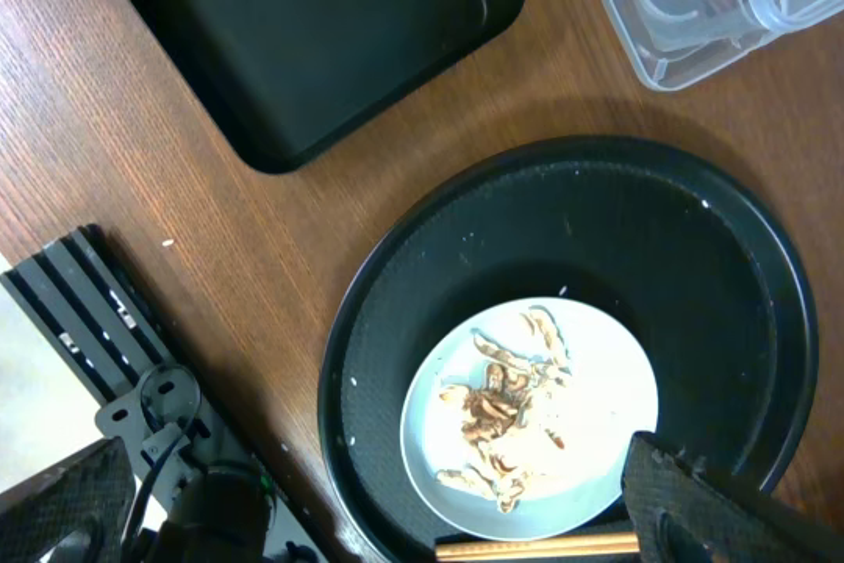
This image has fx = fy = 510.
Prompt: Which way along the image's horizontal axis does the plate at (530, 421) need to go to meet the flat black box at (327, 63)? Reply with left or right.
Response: left

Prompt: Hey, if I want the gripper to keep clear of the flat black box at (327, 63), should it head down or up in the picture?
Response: down

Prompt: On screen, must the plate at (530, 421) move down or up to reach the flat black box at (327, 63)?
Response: up

